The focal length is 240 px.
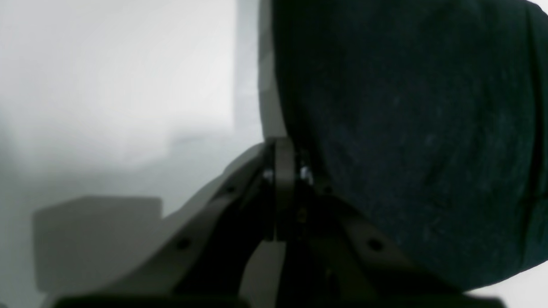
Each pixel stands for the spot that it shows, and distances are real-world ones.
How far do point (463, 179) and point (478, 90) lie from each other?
0.053 metres

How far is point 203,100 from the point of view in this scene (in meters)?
0.110

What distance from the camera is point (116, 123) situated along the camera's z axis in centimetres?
10.2

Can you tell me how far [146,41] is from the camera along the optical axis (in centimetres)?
10.3

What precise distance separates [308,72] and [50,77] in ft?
0.345

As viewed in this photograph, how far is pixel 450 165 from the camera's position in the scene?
0.426ft

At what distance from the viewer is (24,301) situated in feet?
0.328

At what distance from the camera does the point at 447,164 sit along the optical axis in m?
0.129

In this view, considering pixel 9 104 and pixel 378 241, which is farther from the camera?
pixel 9 104

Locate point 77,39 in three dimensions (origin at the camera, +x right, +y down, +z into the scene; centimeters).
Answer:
(-7.9, -4.6, 9.9)

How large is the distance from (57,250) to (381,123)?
0.513ft

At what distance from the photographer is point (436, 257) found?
0.420ft

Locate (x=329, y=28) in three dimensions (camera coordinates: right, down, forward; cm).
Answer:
(2.6, -5.9, 11.4)

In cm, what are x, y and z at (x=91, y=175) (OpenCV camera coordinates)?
(-7.5, 0.9, 10.2)

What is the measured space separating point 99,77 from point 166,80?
0.083 ft

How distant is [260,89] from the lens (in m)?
0.115

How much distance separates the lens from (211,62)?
0.361 feet

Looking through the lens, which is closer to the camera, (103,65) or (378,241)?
(378,241)

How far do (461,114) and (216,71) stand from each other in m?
0.133

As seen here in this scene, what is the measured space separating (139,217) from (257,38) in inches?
3.80
